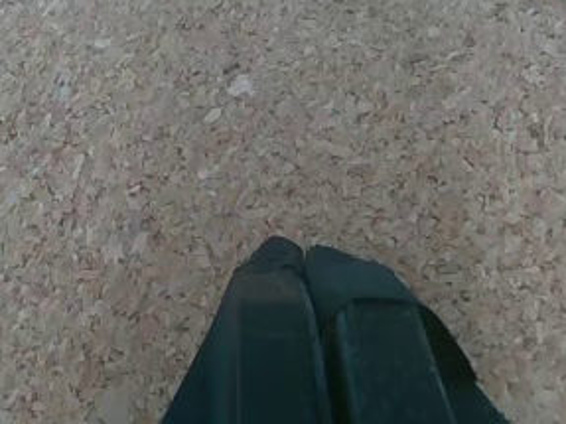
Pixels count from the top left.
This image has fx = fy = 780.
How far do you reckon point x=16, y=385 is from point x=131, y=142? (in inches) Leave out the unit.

1.6

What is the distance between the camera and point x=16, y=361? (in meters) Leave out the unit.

0.103

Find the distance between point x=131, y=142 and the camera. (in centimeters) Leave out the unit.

12.0

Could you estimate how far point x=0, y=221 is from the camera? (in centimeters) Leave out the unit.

11.5

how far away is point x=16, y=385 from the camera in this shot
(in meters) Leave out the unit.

0.101

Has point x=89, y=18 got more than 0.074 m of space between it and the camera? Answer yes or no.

Yes.

